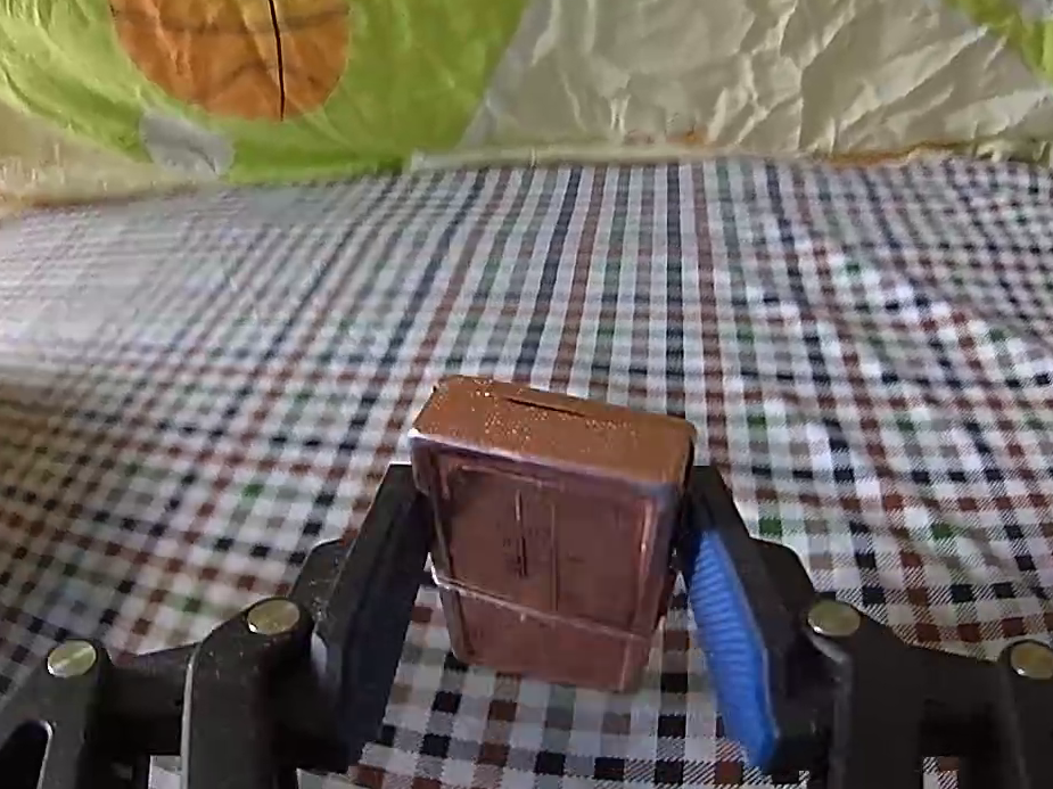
Could a parallel gripper set to 1.7 cm close around the copper-brown box at pixel [554, 496]?
Answer: No
How far away from the viewer does the copper-brown box at pixel [554, 496] sit? Tell me briefly.
Answer: The copper-brown box at pixel [554, 496] is at a depth of 10.4 cm.
What distance separates the cloth at pixel [1010, 404] from the camera? Tell me briefly.
Answer: The camera sees the cloth at pixel [1010, 404] at a depth of 21.6 cm.
